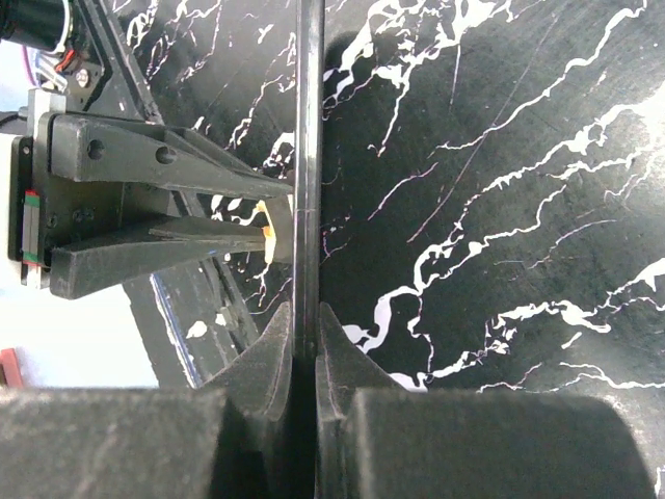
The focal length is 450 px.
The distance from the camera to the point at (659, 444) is 202 millimetres.
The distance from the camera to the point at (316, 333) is 110 millimetres.
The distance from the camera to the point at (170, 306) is 406 millimetres.
